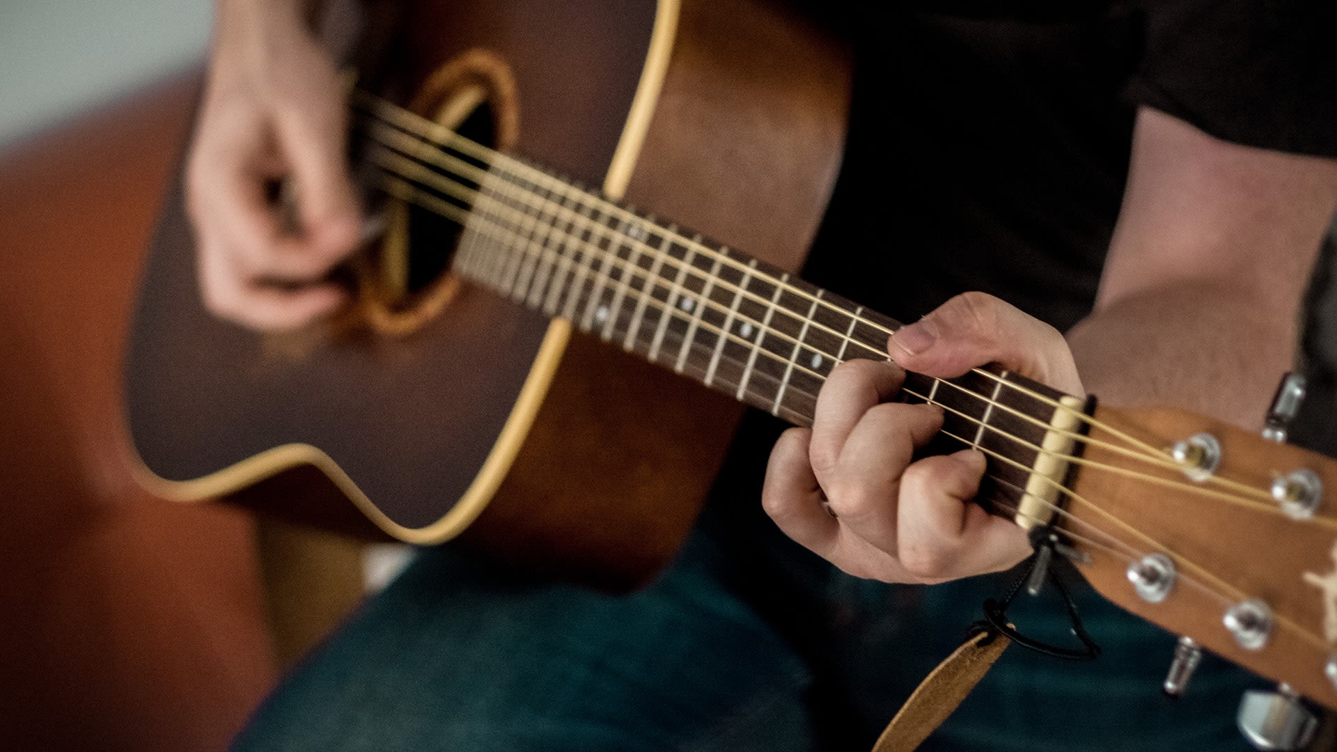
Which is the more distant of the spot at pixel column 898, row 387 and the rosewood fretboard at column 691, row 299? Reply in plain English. The rosewood fretboard at column 691, row 299 sits farther back.
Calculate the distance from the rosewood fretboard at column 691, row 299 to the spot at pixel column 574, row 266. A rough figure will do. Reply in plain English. 133 mm or so.
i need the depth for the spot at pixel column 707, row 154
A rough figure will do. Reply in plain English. Around 816 mm.
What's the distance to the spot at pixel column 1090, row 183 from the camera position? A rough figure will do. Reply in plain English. The depth is 673 mm.
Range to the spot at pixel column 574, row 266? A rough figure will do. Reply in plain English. Close to 786 mm.
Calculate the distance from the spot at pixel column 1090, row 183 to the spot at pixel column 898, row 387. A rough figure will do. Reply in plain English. Close to 193 mm.
